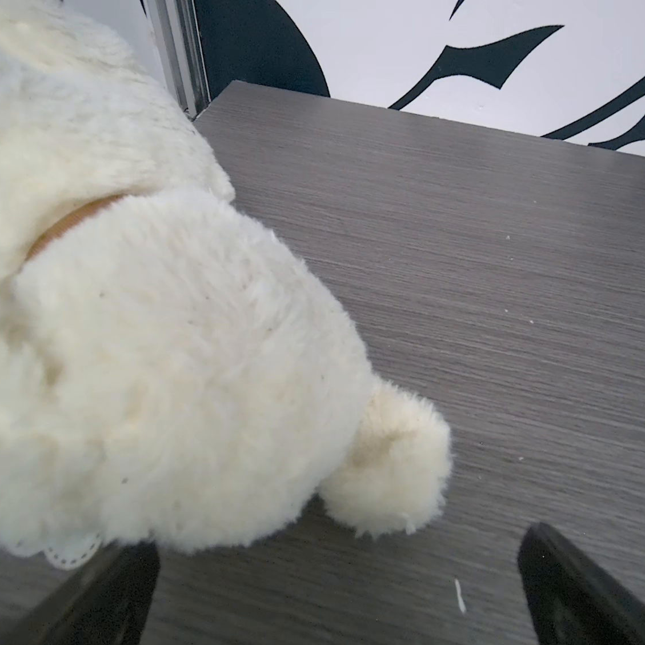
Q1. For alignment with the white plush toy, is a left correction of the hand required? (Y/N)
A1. Y

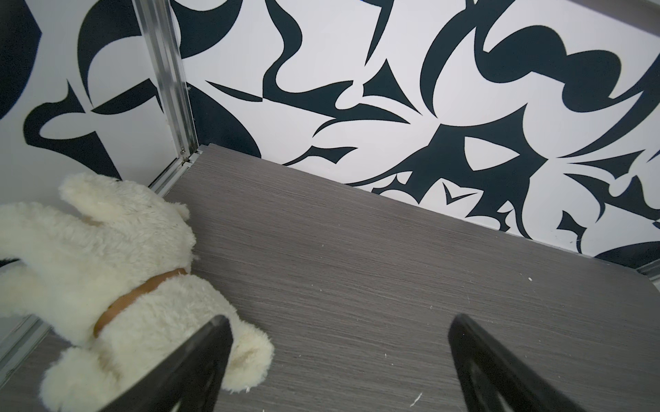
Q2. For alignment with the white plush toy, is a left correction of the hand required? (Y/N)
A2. Y

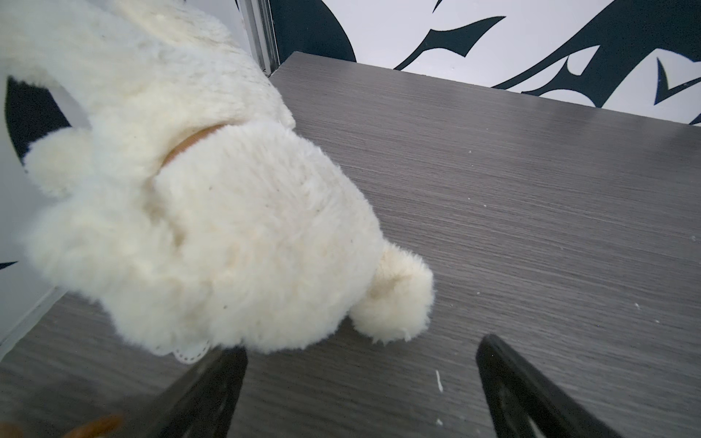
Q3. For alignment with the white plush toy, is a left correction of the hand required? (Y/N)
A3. Y

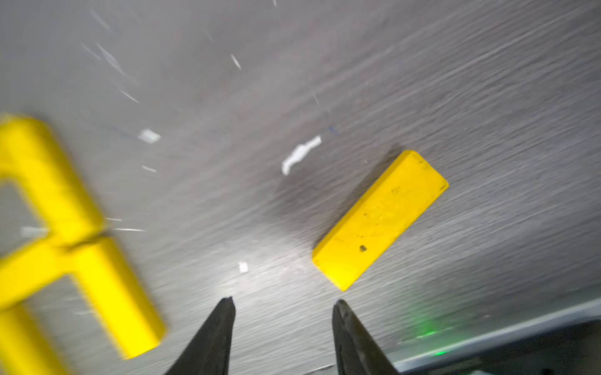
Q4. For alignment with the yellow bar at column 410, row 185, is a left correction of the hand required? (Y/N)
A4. N

